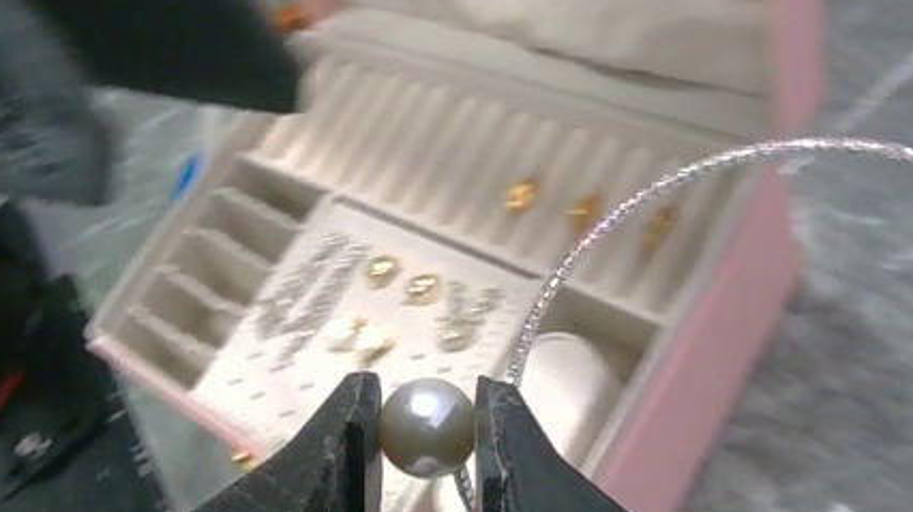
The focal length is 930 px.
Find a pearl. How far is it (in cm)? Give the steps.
Position in the image: (425, 414)
Endpoints: (426, 380), (426, 478)
Apparent size = 478 - 380 = 98 px
Physical size ~ 1.5 cm
Depth = focal length * physical size / apparent size = 930 * 1.5 / 98 = 14.2 cm
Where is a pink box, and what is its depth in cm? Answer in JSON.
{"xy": [532, 69], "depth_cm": 35.9}
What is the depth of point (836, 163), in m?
0.381
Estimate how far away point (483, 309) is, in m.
0.324
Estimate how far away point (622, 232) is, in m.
0.326
